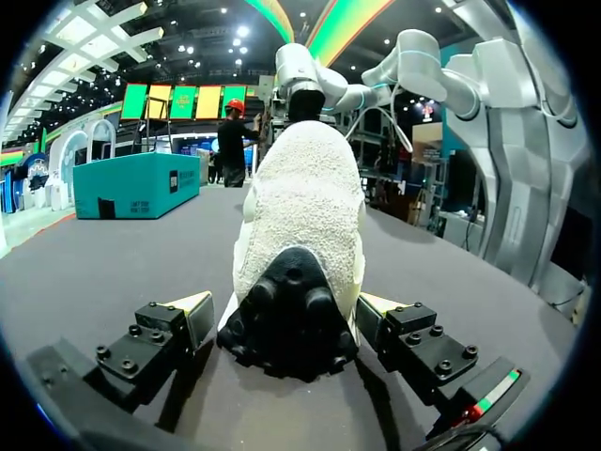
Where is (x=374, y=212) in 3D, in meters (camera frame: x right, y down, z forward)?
(0.254, -0.038, 0.594)

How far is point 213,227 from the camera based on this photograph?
33.0 cm

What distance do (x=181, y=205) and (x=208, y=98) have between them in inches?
233.40

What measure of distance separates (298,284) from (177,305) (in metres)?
0.059

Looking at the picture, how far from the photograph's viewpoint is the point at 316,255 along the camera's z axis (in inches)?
3.26

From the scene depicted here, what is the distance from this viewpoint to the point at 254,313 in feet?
0.266

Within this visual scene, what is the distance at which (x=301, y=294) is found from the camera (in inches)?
3.03

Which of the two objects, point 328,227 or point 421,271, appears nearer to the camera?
point 328,227

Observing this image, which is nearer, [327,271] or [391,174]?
[327,271]

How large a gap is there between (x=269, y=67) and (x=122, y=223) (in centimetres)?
652.9

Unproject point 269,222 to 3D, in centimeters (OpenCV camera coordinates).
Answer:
(-1.1, -0.1, 8.7)

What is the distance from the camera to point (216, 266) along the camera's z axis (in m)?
0.204

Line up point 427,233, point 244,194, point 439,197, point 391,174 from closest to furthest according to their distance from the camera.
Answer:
point 427,233 → point 244,194 → point 439,197 → point 391,174

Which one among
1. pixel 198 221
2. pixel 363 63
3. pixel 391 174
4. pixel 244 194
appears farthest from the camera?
pixel 363 63

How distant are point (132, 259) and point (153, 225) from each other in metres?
0.148

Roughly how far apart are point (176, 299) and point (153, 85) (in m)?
6.731

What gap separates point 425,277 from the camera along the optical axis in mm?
201

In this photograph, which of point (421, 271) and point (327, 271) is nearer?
point (327, 271)

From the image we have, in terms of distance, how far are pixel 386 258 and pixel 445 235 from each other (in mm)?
1082

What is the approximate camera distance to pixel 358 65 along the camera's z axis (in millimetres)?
4006

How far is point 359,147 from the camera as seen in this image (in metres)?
2.545

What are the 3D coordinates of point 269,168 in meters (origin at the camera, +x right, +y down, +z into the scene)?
(-0.011, -0.026, 0.090)

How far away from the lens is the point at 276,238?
86 mm
